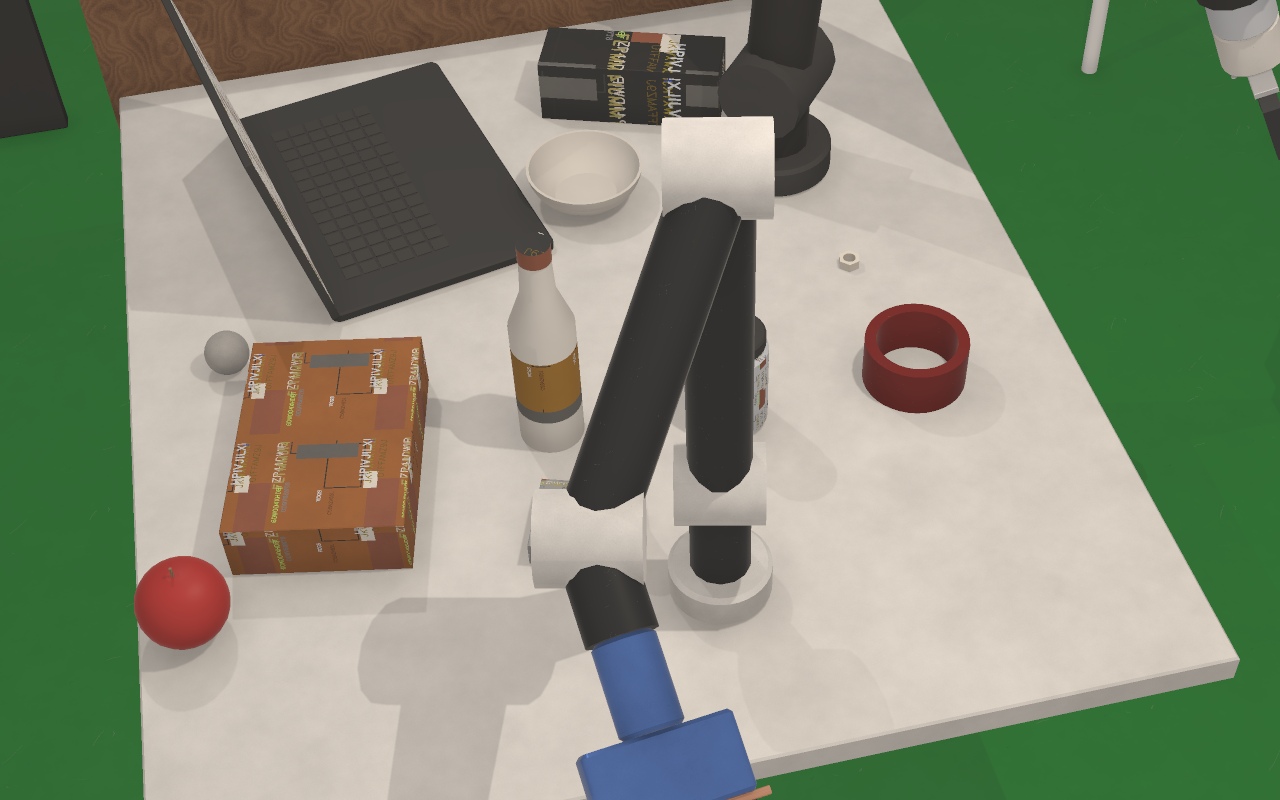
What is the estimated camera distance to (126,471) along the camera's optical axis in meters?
2.722

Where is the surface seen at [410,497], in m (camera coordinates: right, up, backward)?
(-0.201, -0.085, -1.578)

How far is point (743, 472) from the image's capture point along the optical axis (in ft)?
4.643

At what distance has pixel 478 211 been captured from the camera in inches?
74.08

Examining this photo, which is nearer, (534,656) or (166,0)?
(534,656)

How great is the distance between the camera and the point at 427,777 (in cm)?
143.2

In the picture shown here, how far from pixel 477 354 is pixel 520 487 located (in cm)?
17.8

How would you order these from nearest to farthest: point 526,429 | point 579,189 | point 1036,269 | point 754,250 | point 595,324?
point 754,250 → point 526,429 → point 595,324 → point 579,189 → point 1036,269

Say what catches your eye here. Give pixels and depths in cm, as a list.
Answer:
- nut (846, 258): 182.4 cm
- ball (226, 352): 171.7 cm

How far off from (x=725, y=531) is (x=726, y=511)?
35 mm

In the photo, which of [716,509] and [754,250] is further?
[716,509]

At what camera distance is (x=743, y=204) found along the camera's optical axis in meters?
1.182

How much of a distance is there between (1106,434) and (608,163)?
0.606 m

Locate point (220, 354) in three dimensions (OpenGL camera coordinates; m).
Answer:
(-0.399, 0.043, -1.717)

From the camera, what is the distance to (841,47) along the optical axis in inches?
81.67

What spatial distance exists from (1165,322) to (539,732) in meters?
1.719

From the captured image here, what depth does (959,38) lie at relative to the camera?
3.394m

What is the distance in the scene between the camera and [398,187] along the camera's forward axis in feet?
6.276
